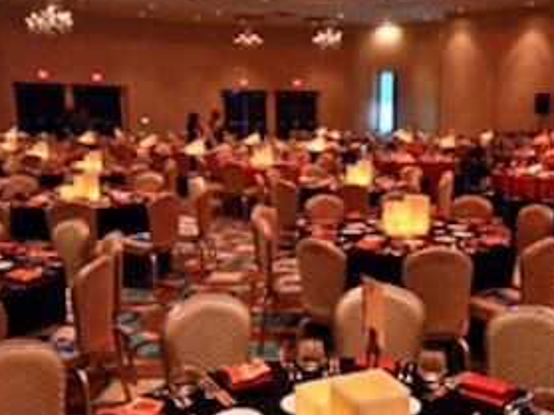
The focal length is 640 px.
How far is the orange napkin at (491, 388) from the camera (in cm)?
217.9
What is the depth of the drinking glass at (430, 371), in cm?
228.3
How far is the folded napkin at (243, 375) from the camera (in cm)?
226.8
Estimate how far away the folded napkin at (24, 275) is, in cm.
379.2
